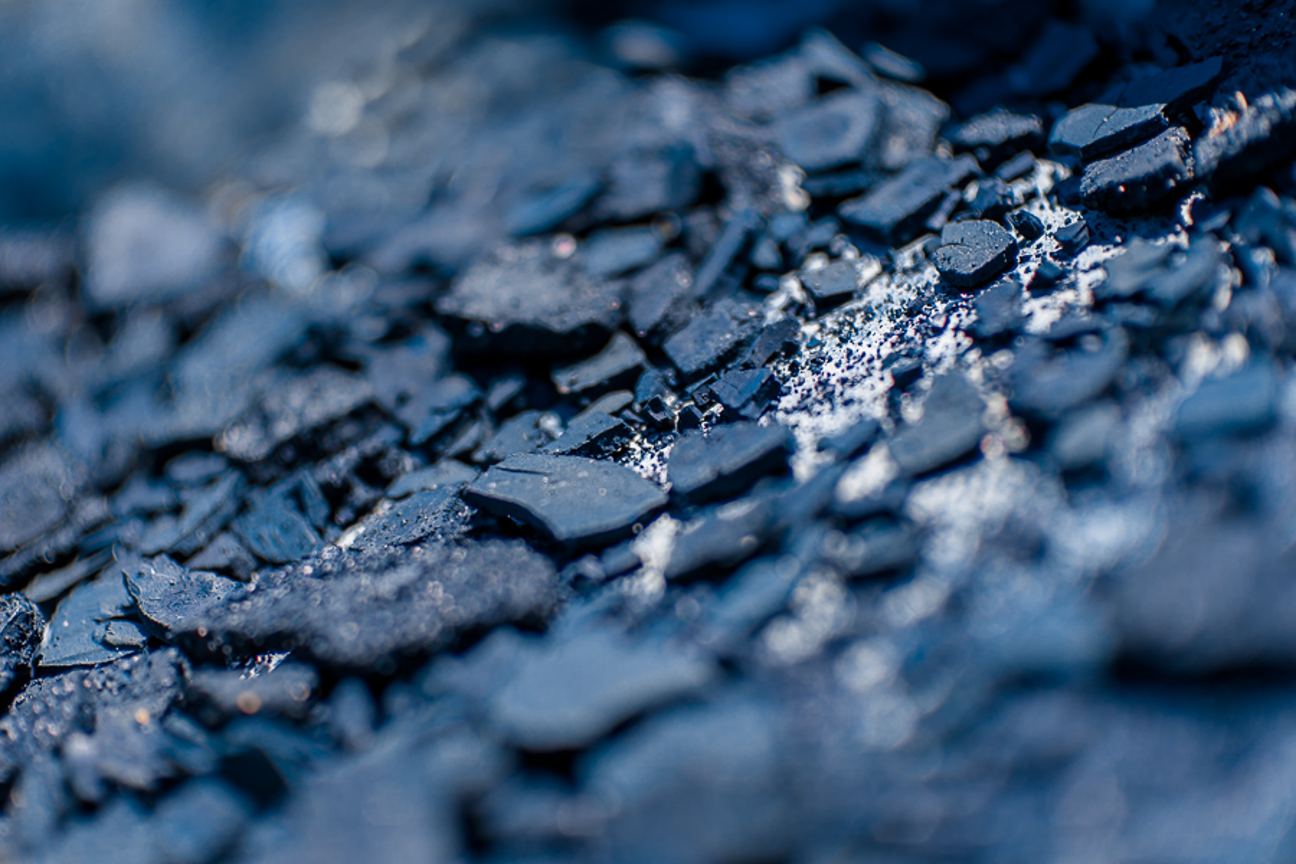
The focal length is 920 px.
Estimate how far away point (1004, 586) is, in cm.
8.6
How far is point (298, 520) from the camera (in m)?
0.117
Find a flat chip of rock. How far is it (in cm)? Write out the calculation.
Pixel: (386, 601)
Endpoints: (187, 627), (556, 578)
Size in the image = sqrt((556 - 187)**2 + (627 - 578)**2) = 372 px
Actual size ~ 3.9 cm
Distance from the camera = focal length * actual size / size in the image = 920 * 3.9 / 372 = 9.6 cm
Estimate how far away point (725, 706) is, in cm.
8.1
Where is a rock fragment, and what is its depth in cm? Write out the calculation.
Pixel: (589, 689)
Endpoints: (488, 714), (704, 660)
Size in the image = sqrt((704 - 488)**2 + (714 - 660)**2) = 223 px
Actual size ~ 2.0 cm
Distance from the camera = focal length * actual size / size in the image = 920 * 2.0 / 223 = 8.3 cm
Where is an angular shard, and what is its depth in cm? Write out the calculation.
Pixel: (568, 496)
Endpoints: (468, 486), (661, 506)
Size in the image = sqrt((661 - 468)**2 + (506 - 486)**2) = 194 px
Actual size ~ 2.2 cm
Distance from the camera = focal length * actual size / size in the image = 920 * 2.2 / 194 = 10.4 cm
